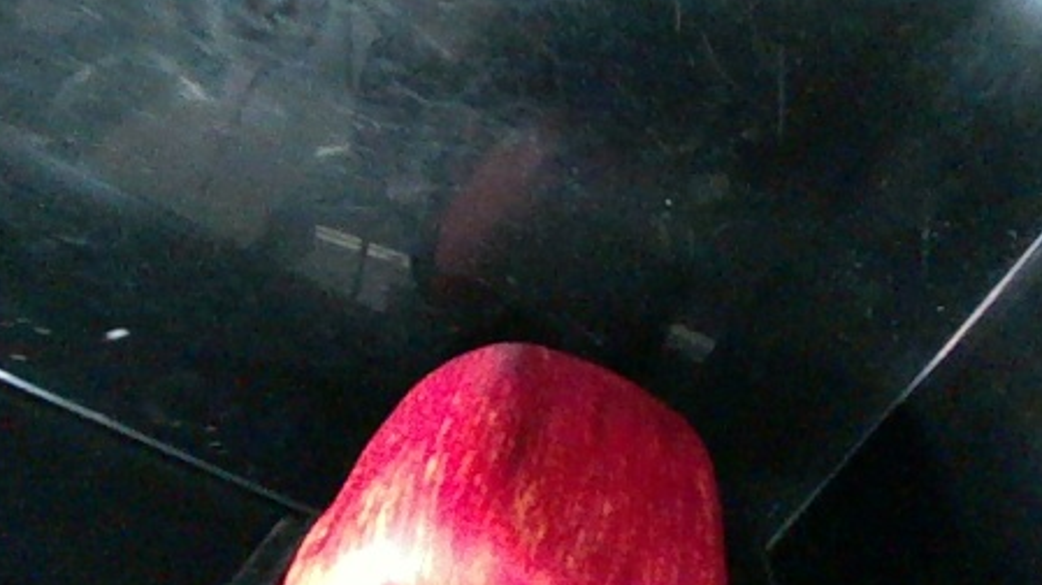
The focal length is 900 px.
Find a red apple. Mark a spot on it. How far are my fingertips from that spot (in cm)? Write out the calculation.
Where the fingertips would meet: pixel (517, 552), depth ≈ 16.4 cm
Red apple: pixel (509, 539), depth ≈ 11.0 cm
Ahead = object depth - fingertip depth = 11.0 - 16.4 = -5.4 cm
Right of the fingertips ≈ 0.2 cm
Down from the fingertips ≈ -2.2 cm
Distance = √(ahead² + right² + down²) = √((-5.4)² + 0.2² + (-2.2)²) = 5.8 cm
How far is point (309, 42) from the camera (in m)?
0.17
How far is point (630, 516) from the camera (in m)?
0.12
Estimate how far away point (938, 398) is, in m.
0.19
